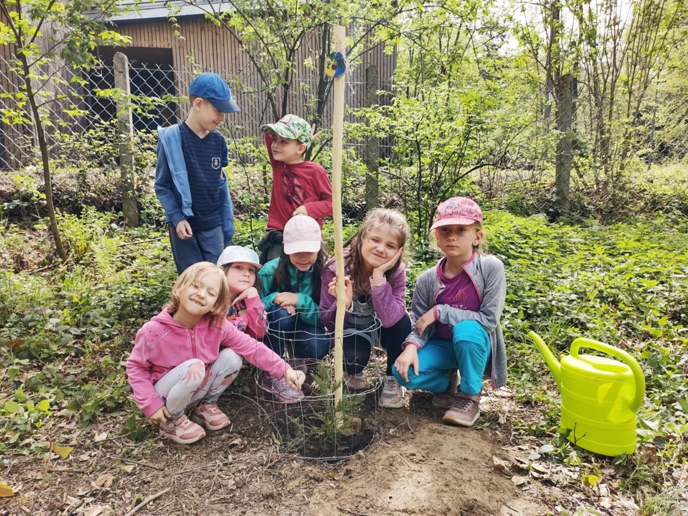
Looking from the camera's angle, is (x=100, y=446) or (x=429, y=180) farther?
(x=429, y=180)

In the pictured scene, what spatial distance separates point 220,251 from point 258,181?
2.38 meters

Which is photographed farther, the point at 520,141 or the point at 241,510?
the point at 520,141

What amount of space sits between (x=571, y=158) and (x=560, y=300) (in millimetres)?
3541

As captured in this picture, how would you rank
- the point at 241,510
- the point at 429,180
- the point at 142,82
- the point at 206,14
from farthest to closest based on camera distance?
the point at 142,82, the point at 429,180, the point at 206,14, the point at 241,510

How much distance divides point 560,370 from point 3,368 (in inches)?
122

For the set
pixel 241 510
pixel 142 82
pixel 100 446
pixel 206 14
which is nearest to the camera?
pixel 241 510

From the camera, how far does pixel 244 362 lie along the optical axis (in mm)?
2815

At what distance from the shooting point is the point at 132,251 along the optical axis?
15.6 feet

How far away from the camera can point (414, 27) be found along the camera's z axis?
4.64 meters

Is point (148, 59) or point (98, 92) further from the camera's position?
point (148, 59)

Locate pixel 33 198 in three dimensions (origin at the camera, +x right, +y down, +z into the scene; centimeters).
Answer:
(-322, -62, 479)

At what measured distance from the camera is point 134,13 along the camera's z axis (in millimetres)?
8471

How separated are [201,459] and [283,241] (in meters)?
1.17

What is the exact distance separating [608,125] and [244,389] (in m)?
5.97

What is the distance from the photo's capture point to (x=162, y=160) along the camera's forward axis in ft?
8.91

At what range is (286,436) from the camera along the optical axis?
2.20m

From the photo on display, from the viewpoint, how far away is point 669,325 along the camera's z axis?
308 cm

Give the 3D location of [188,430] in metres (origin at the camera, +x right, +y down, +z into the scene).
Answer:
(-0.72, 0.80, 2.15)

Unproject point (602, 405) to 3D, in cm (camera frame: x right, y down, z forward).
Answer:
(108, 62, 193)

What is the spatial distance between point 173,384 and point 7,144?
6.46 meters

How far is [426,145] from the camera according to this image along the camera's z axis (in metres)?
4.63

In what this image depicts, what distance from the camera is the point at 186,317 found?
7.08 ft
